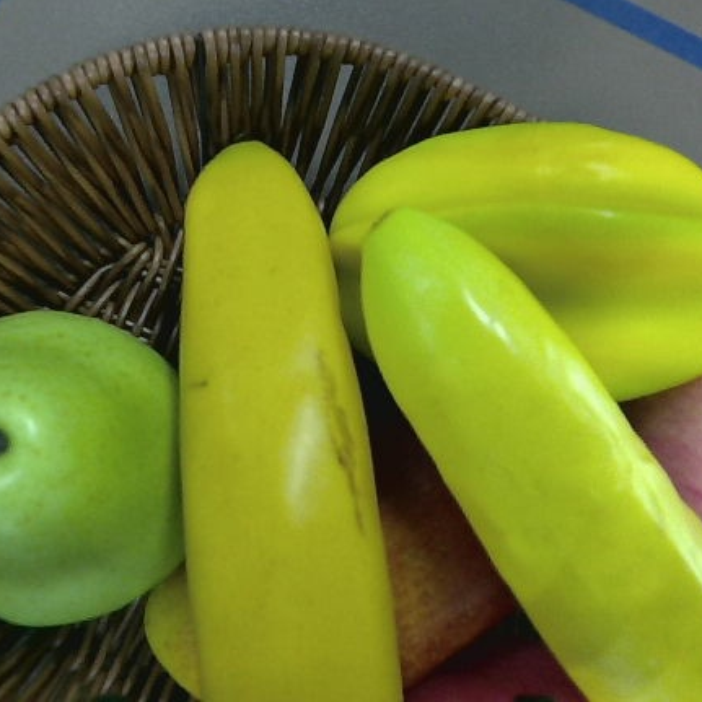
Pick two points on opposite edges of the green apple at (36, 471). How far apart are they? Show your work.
Real size ≈ 7.2 cm
Edge pixels: (30, 312), (42, 624)
Apparent size = sqrt((42 - 30)^2 + (624 - 312)^2) = 312 px
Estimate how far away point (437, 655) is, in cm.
17.7
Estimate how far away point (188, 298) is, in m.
0.177
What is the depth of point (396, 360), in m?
0.154
